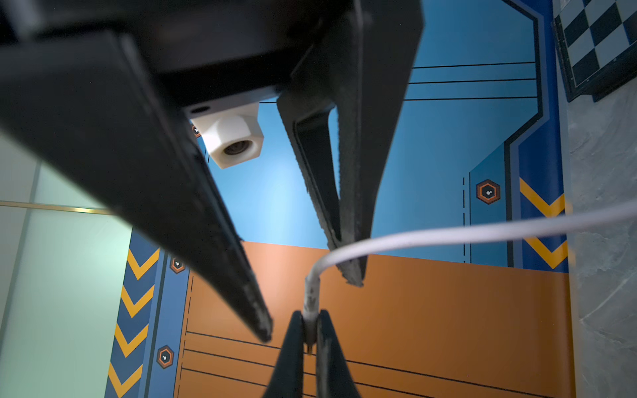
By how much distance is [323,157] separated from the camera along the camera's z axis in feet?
0.310

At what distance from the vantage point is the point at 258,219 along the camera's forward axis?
20.64 inches

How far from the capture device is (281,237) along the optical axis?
50.9 centimetres

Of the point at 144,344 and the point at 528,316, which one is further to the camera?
the point at 144,344

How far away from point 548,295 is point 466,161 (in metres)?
0.270

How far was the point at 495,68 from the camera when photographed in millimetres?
480

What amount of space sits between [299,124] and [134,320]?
716 millimetres

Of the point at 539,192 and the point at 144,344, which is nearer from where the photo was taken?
the point at 539,192

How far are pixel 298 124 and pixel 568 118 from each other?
0.574 m

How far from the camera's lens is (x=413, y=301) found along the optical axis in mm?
443

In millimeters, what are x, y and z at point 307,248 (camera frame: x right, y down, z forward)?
(-11, 110, 493)

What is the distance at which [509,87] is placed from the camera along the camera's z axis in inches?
18.50

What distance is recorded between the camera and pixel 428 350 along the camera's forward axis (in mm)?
428

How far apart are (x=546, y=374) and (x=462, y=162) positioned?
0.382m

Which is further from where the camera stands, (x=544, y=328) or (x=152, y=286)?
(x=152, y=286)

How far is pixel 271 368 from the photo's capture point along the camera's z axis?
0.474 metres

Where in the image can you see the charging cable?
[448, 234]

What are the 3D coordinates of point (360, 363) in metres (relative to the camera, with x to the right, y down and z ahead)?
(0.097, 0.313, 0.445)
